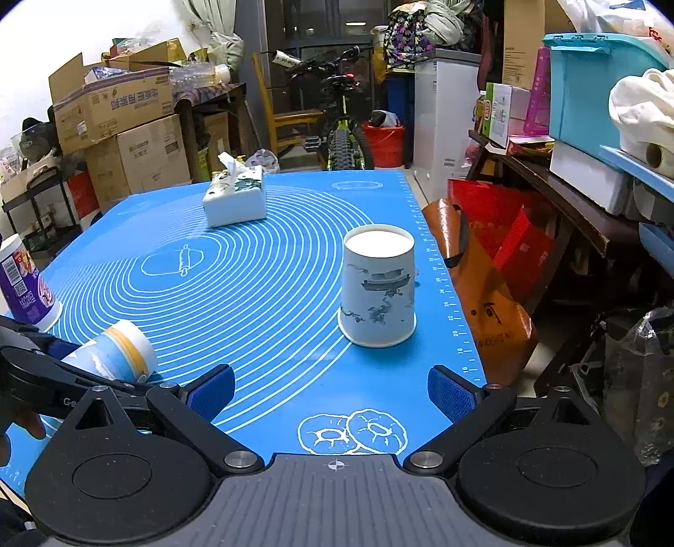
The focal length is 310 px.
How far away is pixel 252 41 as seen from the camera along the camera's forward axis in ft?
5.670

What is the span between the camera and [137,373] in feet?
0.655

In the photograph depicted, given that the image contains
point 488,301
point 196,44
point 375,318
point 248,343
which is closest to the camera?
point 375,318

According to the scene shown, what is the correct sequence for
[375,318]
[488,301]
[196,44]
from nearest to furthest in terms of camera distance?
[375,318] → [488,301] → [196,44]

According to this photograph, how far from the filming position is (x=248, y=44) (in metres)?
1.549

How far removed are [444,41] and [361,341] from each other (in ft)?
6.420

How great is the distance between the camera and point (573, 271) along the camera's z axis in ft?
1.958

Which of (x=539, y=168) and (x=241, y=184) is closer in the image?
(x=241, y=184)

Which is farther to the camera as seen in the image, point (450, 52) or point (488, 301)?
point (450, 52)

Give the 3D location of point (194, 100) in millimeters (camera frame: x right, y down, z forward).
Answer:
(-636, -873, 1107)

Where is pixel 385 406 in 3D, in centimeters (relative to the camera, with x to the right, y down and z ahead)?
(3.3, 7.6, 20.6)

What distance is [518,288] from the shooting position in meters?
0.752

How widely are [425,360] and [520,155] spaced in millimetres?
806

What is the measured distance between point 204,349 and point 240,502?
0.768ft

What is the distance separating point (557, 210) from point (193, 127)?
1533 mm

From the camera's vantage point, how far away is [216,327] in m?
0.276

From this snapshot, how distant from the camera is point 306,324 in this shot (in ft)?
0.902

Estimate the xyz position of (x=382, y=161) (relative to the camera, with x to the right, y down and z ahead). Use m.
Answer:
(0.327, -0.949, 2.077)

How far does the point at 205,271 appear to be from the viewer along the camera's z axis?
35.3 centimetres

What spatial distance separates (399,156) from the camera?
205.3 cm

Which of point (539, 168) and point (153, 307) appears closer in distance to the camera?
point (153, 307)

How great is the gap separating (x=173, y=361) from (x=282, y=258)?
6.86 inches

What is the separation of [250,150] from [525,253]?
6.379 ft
